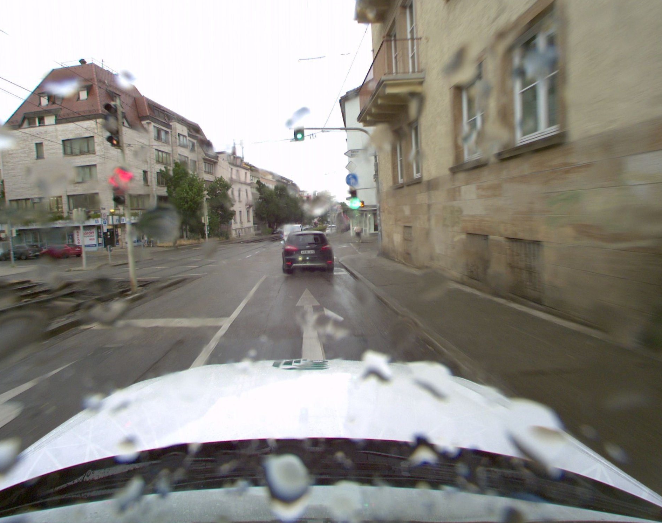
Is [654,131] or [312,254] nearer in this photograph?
[654,131]

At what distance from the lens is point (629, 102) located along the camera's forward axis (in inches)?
148

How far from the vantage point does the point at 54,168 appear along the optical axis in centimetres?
3515

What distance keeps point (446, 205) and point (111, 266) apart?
56.4 ft

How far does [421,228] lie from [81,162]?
40537mm

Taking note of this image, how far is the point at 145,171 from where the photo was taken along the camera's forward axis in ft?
137

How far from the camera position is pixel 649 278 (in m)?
3.82

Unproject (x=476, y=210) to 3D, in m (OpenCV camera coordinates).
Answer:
(2.85, -1.02, 7.03)

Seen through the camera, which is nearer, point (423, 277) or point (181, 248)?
point (423, 277)

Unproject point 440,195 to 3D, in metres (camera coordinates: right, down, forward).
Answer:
(2.68, -1.65, 8.68)

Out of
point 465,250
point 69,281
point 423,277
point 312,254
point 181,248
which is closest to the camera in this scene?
point 465,250

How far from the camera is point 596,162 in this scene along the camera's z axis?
13.9 feet

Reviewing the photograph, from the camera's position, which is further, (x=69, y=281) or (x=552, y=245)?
(x=69, y=281)

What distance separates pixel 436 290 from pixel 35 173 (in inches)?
1866

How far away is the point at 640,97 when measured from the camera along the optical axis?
3.64 meters

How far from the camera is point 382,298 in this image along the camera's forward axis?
7137 millimetres

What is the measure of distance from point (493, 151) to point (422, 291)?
116 inches

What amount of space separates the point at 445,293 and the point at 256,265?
1017cm

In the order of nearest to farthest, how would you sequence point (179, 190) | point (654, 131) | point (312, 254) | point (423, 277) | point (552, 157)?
point (654, 131) < point (552, 157) < point (423, 277) < point (312, 254) < point (179, 190)

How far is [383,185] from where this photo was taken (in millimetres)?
14232

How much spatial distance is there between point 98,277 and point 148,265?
400 centimetres

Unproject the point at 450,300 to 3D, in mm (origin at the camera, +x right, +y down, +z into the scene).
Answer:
(2067, 653, 6339)

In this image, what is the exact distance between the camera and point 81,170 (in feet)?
116
